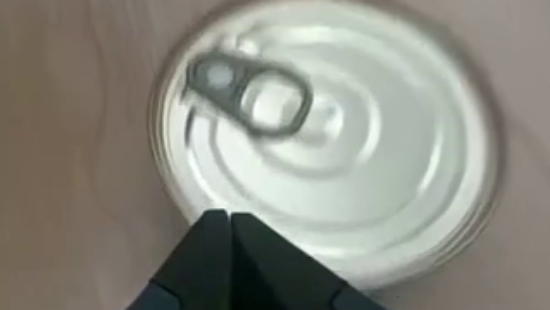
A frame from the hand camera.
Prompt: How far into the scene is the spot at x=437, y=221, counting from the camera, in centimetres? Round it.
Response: 13 centimetres

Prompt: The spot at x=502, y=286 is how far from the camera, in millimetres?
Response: 169 millimetres

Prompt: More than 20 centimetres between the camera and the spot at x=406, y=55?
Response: no

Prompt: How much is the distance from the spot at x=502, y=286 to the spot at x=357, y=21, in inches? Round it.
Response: 3 inches

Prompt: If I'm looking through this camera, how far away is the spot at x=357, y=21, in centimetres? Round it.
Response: 15 centimetres

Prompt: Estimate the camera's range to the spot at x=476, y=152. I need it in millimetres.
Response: 136 millimetres

